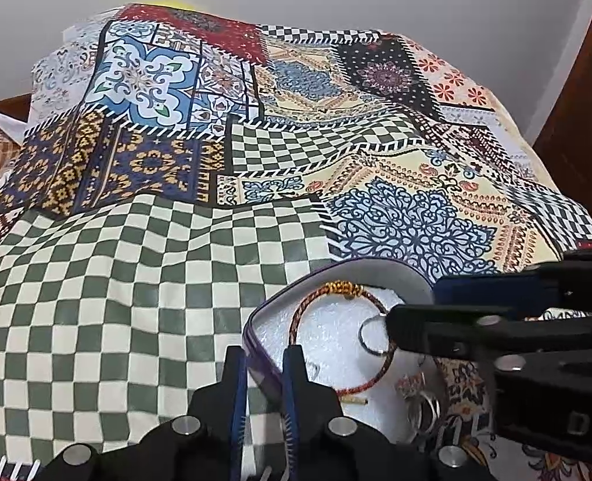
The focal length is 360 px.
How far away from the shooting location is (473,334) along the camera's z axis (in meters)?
0.10

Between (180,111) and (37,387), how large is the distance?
1.007 ft

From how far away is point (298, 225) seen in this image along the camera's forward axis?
0.23 meters

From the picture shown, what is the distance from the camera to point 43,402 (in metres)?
0.13

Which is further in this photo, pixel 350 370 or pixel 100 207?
pixel 100 207

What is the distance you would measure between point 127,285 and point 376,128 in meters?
0.28

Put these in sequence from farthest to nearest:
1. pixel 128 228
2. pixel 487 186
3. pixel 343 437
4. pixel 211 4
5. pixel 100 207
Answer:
1. pixel 211 4
2. pixel 487 186
3. pixel 100 207
4. pixel 128 228
5. pixel 343 437

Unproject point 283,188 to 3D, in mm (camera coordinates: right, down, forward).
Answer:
(-10, -43, 290)

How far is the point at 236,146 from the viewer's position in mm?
352

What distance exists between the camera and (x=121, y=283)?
174 mm

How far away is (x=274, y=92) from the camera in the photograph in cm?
45.8

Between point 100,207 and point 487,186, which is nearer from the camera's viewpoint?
point 100,207

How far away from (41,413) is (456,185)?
334mm

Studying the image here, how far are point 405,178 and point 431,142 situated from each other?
0.325 ft

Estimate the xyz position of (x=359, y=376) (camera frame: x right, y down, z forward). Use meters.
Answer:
(0.030, 0.062, 0.154)

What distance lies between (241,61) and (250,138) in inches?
7.33

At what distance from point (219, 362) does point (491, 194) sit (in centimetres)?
24.7

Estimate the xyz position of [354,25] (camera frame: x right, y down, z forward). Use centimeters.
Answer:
(23.9, -84.0, 120.0)

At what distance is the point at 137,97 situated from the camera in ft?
1.09

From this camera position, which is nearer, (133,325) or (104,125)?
(133,325)

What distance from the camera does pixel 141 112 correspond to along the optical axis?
32.9 cm

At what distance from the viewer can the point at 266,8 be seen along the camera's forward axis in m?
1.08

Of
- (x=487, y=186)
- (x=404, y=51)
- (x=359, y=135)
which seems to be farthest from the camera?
(x=404, y=51)
